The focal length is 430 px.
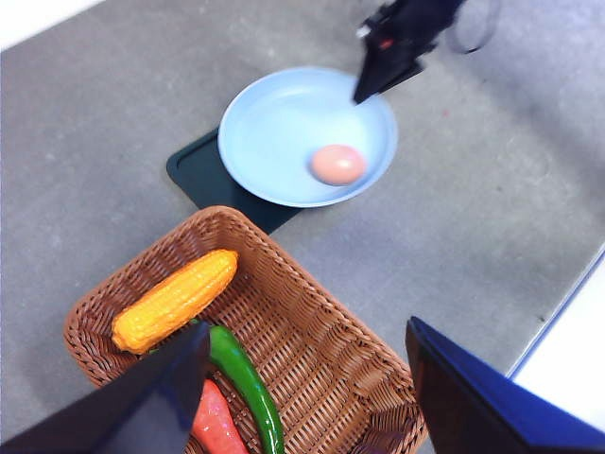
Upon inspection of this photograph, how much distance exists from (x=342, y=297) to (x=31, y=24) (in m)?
0.639

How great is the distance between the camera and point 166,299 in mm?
403

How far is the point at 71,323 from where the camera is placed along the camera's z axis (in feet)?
1.270

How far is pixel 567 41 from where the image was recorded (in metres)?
0.694

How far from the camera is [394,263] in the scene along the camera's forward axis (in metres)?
0.493

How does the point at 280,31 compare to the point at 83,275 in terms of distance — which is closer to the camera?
the point at 83,275

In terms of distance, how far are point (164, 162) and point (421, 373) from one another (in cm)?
51.3

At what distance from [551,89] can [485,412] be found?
685 mm

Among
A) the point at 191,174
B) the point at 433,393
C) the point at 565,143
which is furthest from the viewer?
the point at 565,143

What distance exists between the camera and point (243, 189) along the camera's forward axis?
533mm

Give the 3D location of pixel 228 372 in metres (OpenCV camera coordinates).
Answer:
(-0.078, 0.132, 0.390)

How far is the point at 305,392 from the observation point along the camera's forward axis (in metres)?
0.412

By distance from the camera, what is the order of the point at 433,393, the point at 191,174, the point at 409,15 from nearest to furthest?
the point at 433,393, the point at 409,15, the point at 191,174

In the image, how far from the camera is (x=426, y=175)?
557mm

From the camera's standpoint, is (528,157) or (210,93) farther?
(210,93)

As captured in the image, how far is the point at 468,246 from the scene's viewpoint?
1.664 feet

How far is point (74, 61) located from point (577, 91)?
75.0 centimetres

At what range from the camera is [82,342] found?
1.248 feet

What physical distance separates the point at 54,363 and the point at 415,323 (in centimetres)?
43.7

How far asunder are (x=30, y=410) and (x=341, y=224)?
368 millimetres

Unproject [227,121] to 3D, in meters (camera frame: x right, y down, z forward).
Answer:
(-0.116, -0.140, 0.572)

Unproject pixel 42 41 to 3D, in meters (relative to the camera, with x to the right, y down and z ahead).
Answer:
(-0.424, -0.288, 0.668)
